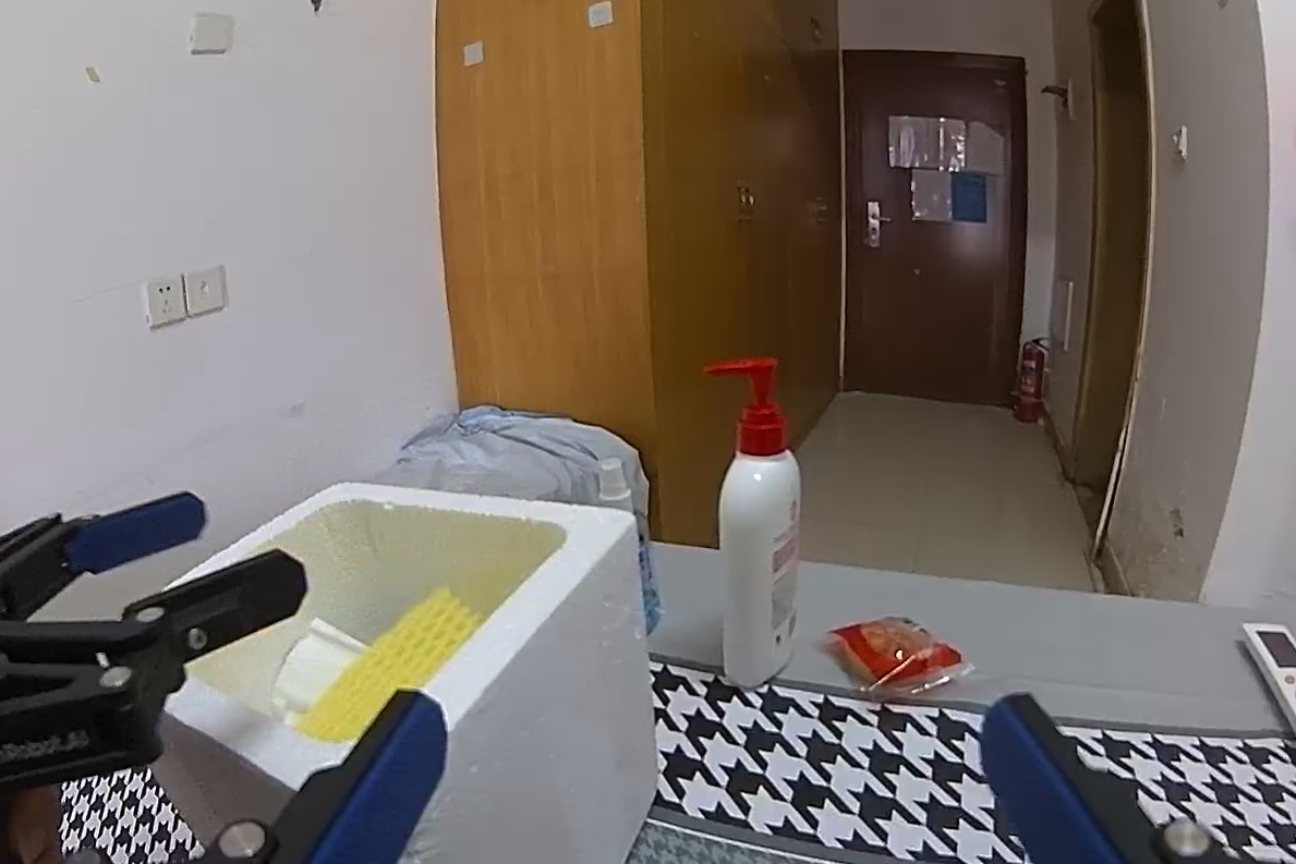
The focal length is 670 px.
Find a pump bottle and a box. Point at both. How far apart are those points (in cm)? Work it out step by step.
Pump bottle: pixel (759, 540), depth ≈ 36.9 cm
Box: pixel (535, 745), depth ≈ 19.8 cm
Difference across the image ≈ 10.0 cm
Depth difference = 36.9 − 19.8 = 17.1 cm
Straight-line distance = √(difference across the image² + depth difference²) = √(10.0² + 17.1²) = 19.8 cm
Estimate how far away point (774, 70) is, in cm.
205.3
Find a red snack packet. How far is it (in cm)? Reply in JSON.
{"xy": [891, 654], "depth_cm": 39.9}
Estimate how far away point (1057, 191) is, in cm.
297.1
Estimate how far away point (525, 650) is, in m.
0.190
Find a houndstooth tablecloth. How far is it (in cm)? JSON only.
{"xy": [875, 855], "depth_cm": 28.7}
